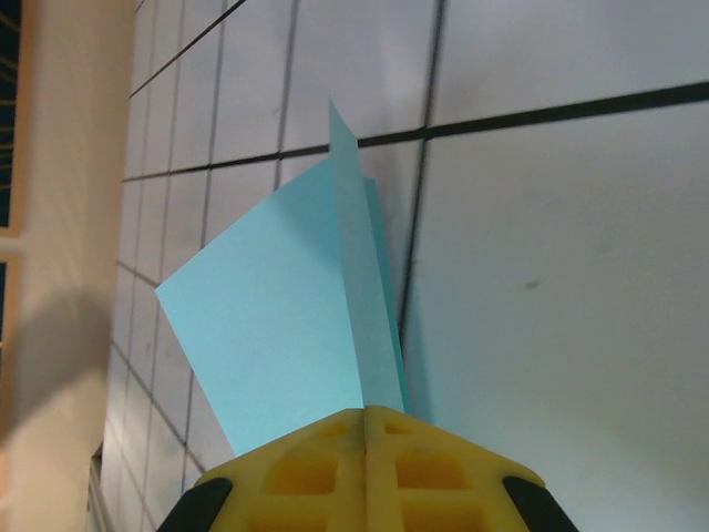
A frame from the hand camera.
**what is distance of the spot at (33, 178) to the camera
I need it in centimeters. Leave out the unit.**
54.9

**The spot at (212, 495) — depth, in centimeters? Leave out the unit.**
6.0

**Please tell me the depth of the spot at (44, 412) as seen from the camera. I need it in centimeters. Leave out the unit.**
58.8

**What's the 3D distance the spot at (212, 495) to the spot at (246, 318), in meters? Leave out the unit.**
0.074

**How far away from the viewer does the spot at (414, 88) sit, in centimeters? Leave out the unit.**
14.7

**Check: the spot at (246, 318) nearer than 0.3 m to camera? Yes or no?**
yes

